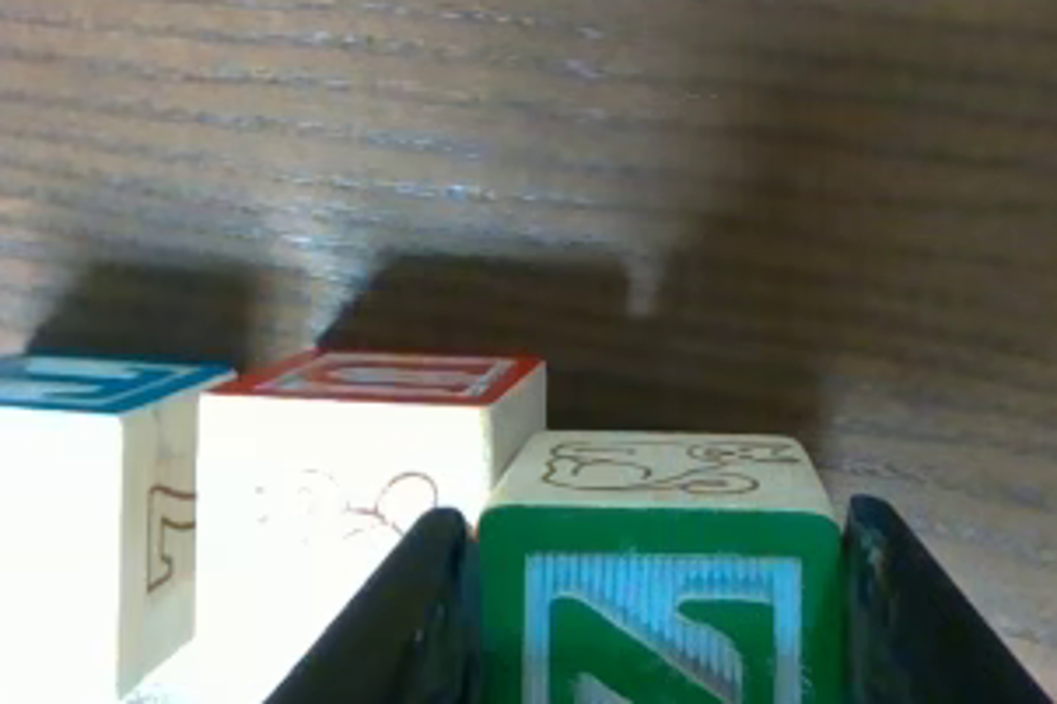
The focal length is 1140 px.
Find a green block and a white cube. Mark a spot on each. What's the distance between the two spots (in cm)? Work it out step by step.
Green block: at (659, 537), depth ≈ 8.3 cm
White cube: at (22, 457), depth ≈ 11.1 cm
Gap in the image plane ≈ 6.2 cm
Depth gap = 11.1 - 8.3 = 2.8 cm
Straight-line distance = √(gap in the image plane² + depth gap²) = √(6.2² + 2.8²) = 6.8 cm
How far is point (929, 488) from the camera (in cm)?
13.4
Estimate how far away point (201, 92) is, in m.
0.141
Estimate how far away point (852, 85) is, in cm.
13.4
